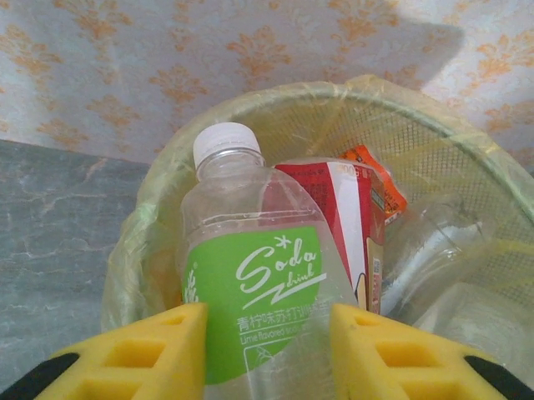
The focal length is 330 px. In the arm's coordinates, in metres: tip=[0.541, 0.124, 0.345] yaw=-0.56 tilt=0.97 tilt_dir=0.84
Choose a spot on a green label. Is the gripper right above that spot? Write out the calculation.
Green label: pixel (256, 279)
Going straight down, the gripper lands at: (267, 322)
Error right in the image ≈ -0.004 m
Error up in the image ≈ 0.013 m
Image right, in the arm's axes = (cos(yaw), sin(yaw)) = (cos(-0.56), sin(-0.56)) = (0.847, -0.531)
Image up, in the arm's axes = (-sin(yaw), cos(yaw)) = (0.531, 0.847)
Move = error right * image right + error up * image up = -0.004 * (0.847, -0.531) + 0.013 * (0.531, 0.847) = (0.004, 0.013) m
Target = tip + move = (0.541, 0.124) + (0.004, 0.013) = (0.545, 0.137) m
Distance to move = sqrt(0.004^2 + 0.013^2) = 0.014 m
Lined up (within 0.02 m)? 0.014 < 0.02, so yes
